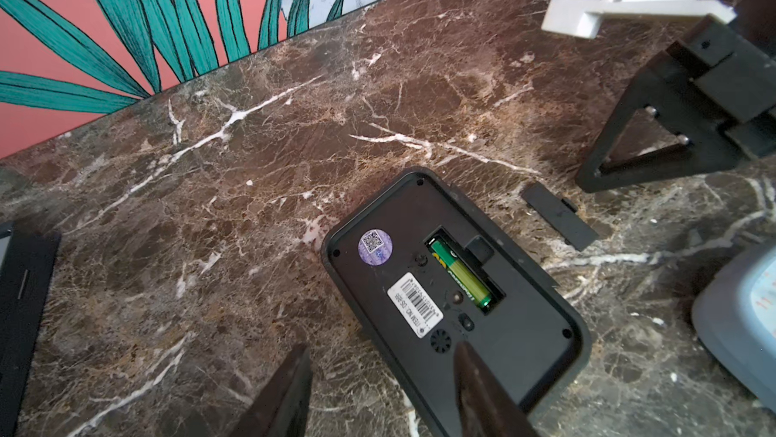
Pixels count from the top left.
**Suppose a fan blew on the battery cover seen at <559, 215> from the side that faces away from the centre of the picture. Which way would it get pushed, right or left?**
left

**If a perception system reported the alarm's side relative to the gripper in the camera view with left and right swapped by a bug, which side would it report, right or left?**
left

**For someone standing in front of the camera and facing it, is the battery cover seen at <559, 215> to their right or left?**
left

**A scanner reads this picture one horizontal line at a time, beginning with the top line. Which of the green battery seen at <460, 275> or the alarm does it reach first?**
the green battery

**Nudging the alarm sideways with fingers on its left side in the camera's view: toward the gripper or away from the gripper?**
away from the gripper

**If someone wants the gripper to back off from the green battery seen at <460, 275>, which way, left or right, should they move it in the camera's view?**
left

